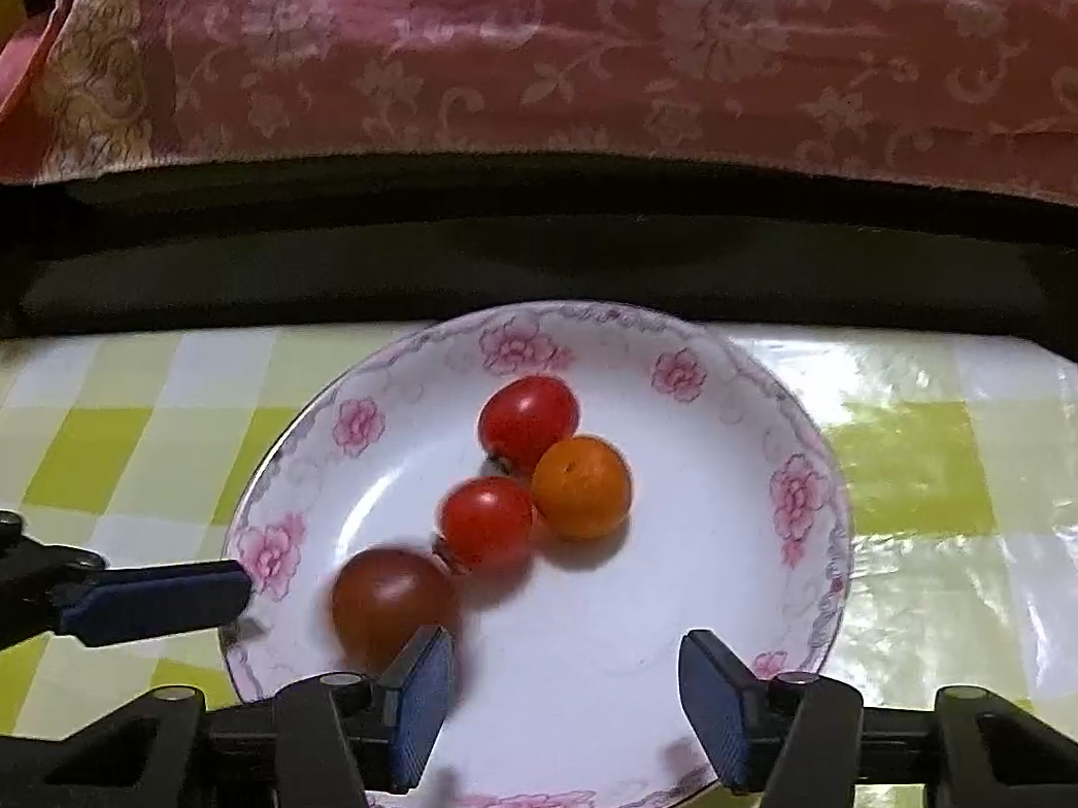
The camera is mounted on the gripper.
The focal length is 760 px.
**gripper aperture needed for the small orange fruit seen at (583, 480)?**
It measures about 3.0 centimeters.

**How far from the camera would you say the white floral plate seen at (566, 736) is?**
I'd say 19.6 centimeters.

